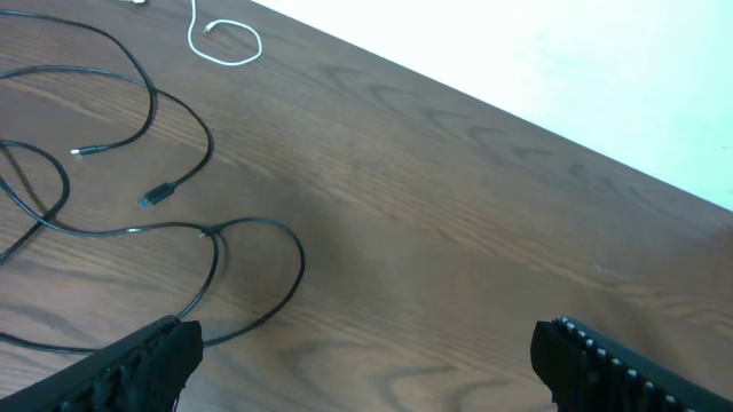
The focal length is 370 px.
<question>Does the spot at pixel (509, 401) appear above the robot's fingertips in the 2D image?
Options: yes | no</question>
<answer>no</answer>
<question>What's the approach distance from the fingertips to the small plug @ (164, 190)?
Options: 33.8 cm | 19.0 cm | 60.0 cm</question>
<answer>33.8 cm</answer>
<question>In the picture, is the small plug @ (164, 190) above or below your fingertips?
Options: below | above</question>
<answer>above</answer>
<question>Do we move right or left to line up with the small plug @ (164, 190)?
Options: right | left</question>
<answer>left</answer>
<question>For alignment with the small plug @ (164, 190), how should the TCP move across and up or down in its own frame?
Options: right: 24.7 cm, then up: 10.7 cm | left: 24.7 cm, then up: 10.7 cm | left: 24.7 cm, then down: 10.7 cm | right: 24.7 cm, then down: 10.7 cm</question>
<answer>left: 24.7 cm, then down: 10.7 cm</answer>
